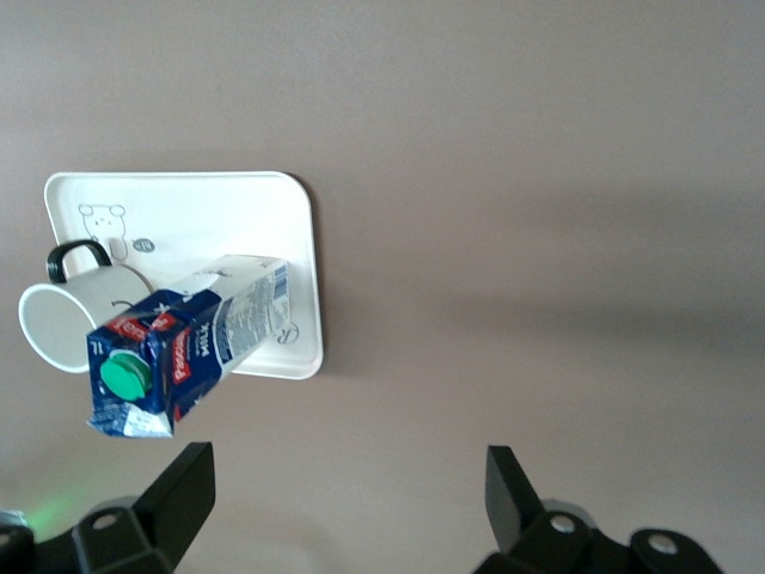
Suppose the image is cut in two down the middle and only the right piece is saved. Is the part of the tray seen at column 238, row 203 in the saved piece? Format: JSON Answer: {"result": "no"}
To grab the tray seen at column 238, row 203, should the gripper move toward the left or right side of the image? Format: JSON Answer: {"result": "left"}
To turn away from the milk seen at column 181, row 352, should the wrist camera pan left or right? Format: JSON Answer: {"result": "right"}
